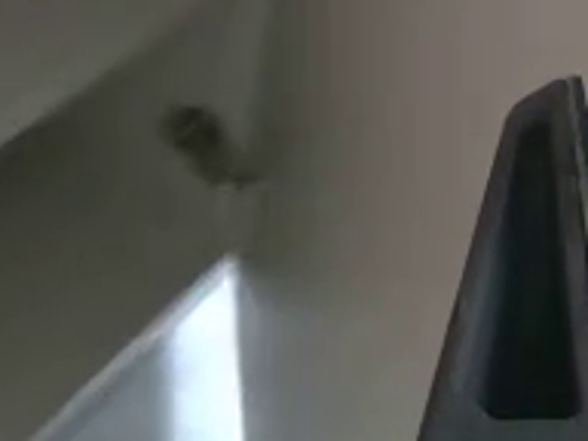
**Roughly how far is pixel (188, 277) from pixel (90, 283) in the actual scene?**
Measured point to point, pixel (188, 277) and pixel (90, 283) are 0.064 m apart.

**Where along the depth axis is pixel (188, 240), counting from the camera?**
Along the camera's viewing axis, pixel (188, 240) is 0.752 m out.

**depth of pixel (78, 200)**
Along the camera's viewing axis, pixel (78, 200) is 0.754 m out.

**Need the closer of pixel (173, 234) and pixel (53, 62) to the camera.**
Comparing pixel (173, 234) and pixel (53, 62), the smaller distance from the camera belongs to pixel (53, 62).

